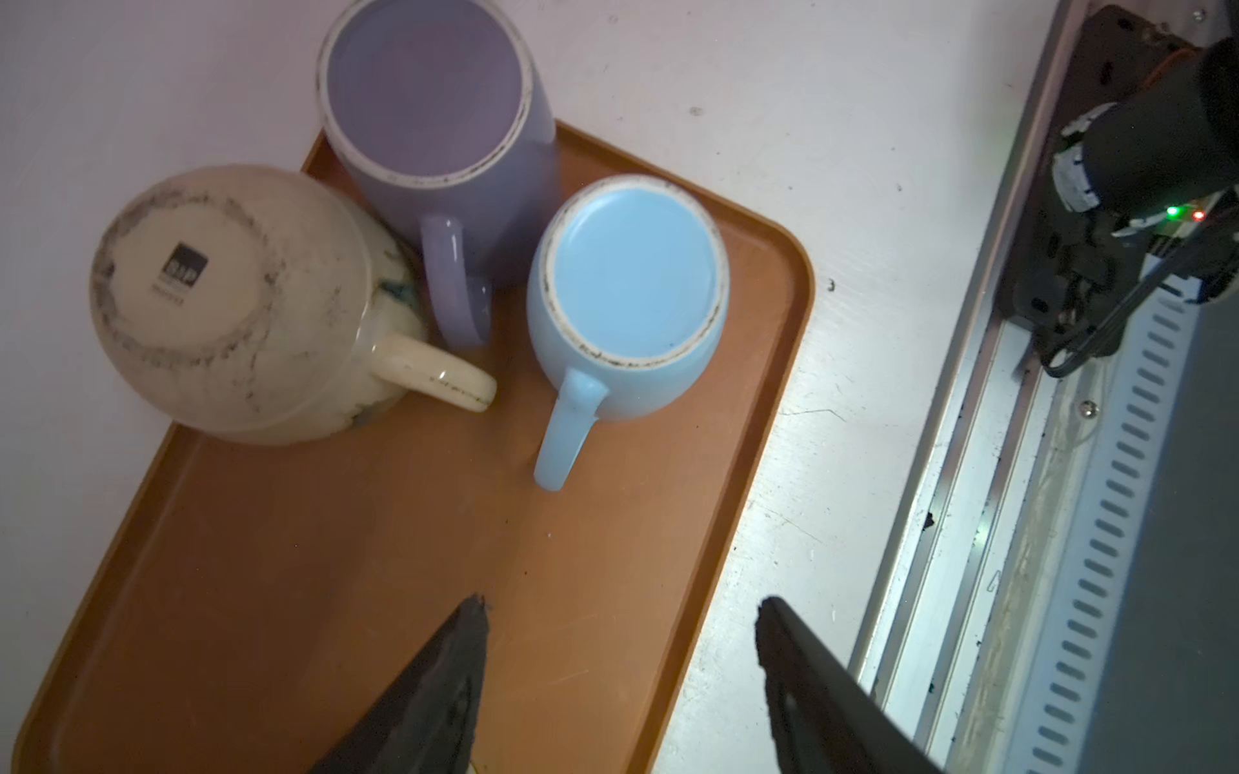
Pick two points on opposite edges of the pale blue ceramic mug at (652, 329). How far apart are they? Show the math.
Actual span ~ 6.0 cm
Opposite edges: (530, 336), (723, 326)
Apparent span = sqrt((723 - 530)**2 + (336 - 326)**2) = 193 px
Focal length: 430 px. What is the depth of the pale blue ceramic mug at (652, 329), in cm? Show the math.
Distance from the camera = focal length * actual span / apparent span = 430 * 6.0 / 193 = 13.4 cm
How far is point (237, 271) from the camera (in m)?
0.137
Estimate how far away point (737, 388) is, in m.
0.234
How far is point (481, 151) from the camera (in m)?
0.148
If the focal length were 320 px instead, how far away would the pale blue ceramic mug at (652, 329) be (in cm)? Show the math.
Distance from the camera = focal length * actual span / apparent span = 320 * 6.0 / 193 = 9.9 cm
